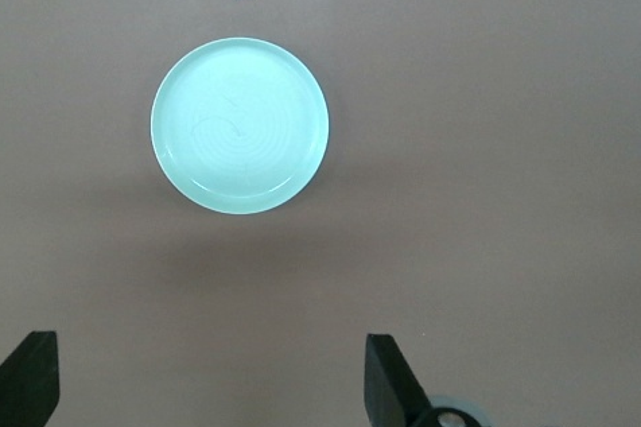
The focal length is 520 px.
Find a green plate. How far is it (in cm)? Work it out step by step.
Position in the image: (240, 116)
Endpoints: (151, 125), (327, 125)
Span in pixels = 327 − 151 = 176 px
True span ≈ 18.5 cm
Depth = focal length × true span ÷ span in pixels = 520 × 18.5 ÷ 176 = 54.7 cm
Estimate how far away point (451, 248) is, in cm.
58.0
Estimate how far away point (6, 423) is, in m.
0.118
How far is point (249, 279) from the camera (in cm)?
58.5
